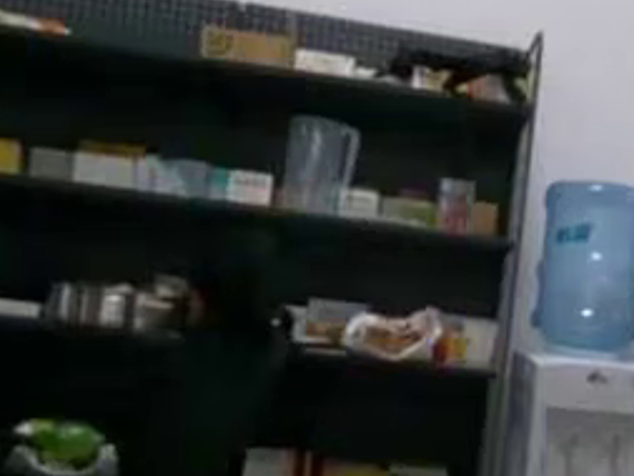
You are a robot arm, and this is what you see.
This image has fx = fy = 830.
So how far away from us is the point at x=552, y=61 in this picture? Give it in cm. 213.3 centimeters, roughly.
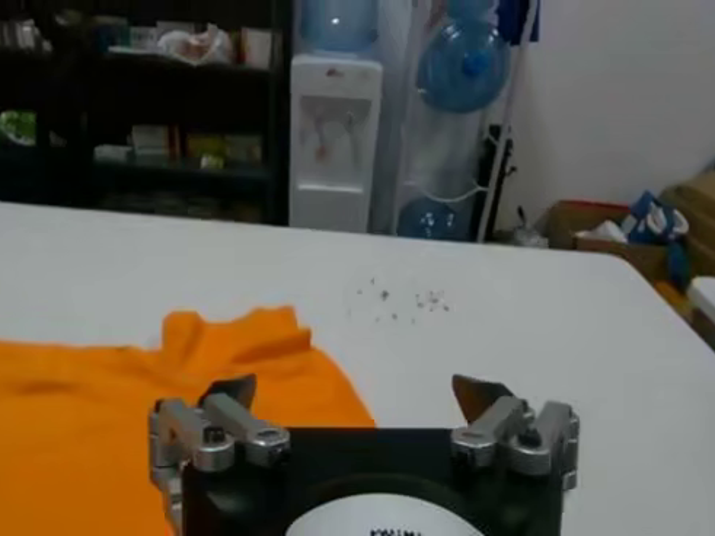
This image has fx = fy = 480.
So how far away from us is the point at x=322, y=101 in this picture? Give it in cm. 156.7 centimeters, roughly.
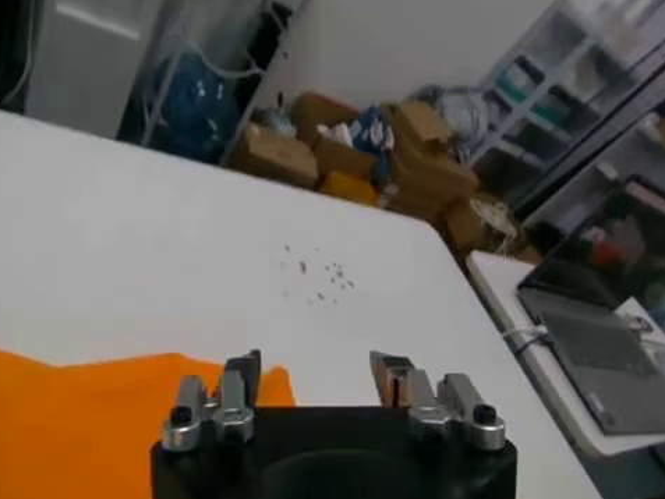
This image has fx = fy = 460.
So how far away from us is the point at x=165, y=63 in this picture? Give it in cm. 160.1 centimeters, roughly.
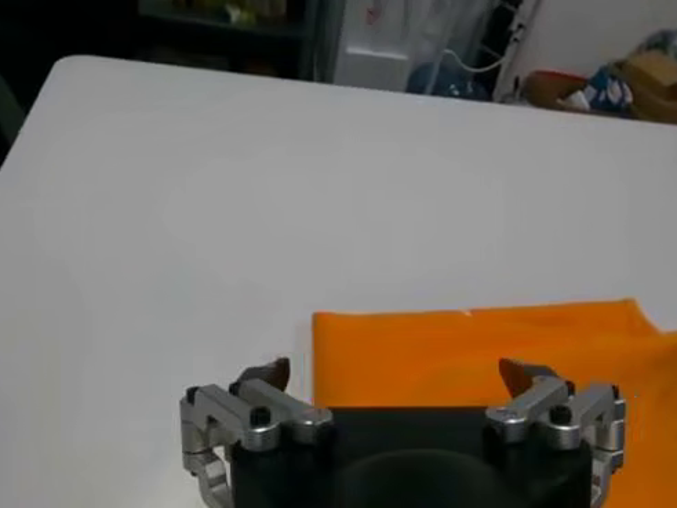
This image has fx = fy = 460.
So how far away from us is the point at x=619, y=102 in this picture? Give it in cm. 201.8 centimeters, roughly.
